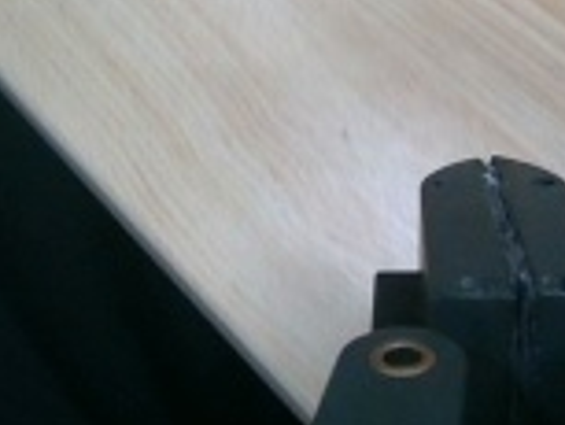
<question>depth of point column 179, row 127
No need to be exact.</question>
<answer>Around 0.16 m.</answer>
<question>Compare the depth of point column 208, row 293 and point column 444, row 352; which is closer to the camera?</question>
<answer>Point column 444, row 352.</answer>
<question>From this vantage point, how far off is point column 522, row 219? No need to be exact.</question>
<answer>Around 0.09 m.</answer>
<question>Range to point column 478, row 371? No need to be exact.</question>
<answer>Around 0.08 m.</answer>
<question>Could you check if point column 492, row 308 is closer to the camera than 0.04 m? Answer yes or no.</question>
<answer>No.</answer>
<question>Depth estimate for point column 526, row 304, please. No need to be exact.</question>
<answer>Around 0.08 m.</answer>
